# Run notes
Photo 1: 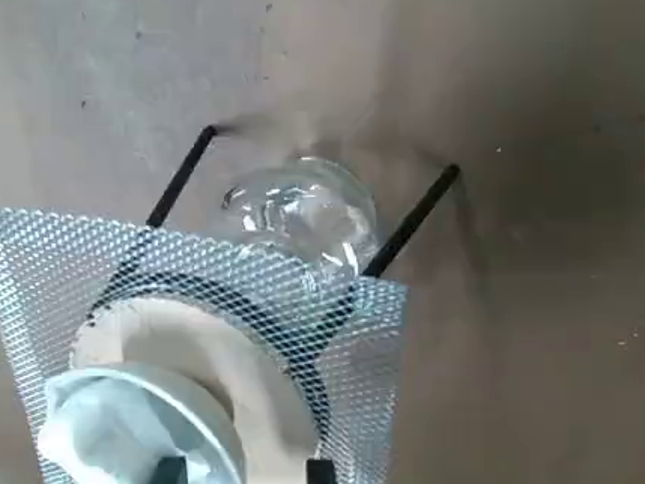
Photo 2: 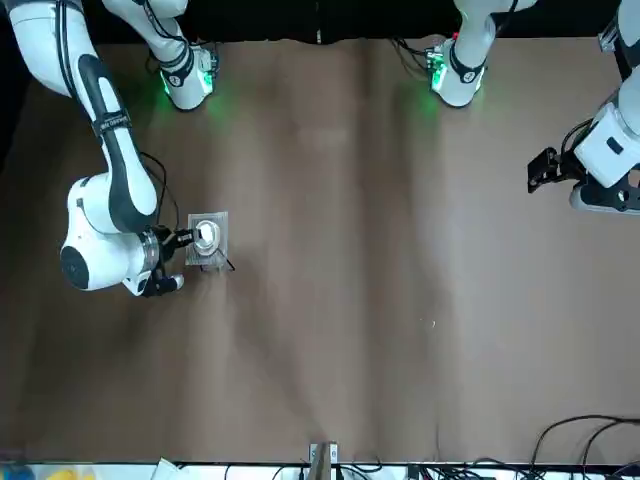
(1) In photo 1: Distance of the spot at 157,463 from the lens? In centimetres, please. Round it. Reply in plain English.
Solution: The picture puts the spot at 157,463 at a depth of 14 cm.
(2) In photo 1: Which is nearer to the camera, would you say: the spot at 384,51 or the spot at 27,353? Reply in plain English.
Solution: For the spot at 384,51 versus the spot at 27,353, closer to the camera is the spot at 27,353.
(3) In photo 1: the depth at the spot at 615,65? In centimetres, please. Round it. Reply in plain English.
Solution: The spot at 615,65 is at a depth of 21 cm.
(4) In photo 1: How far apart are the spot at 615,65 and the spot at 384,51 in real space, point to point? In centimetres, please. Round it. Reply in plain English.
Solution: The segment joining the spot at 615,65 and the spot at 384,51 has a length of 8 cm.
